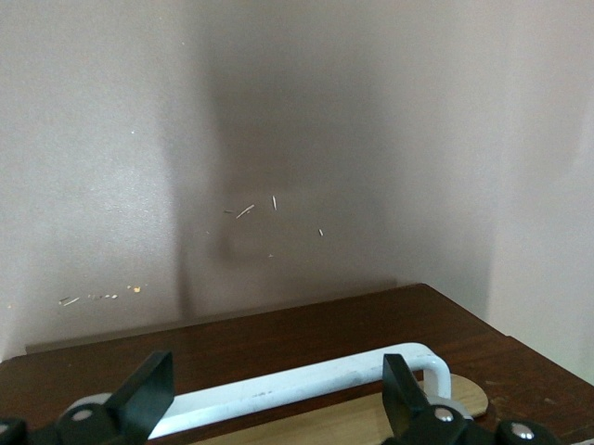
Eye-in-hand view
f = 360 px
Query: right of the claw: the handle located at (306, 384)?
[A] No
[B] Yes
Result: [B]
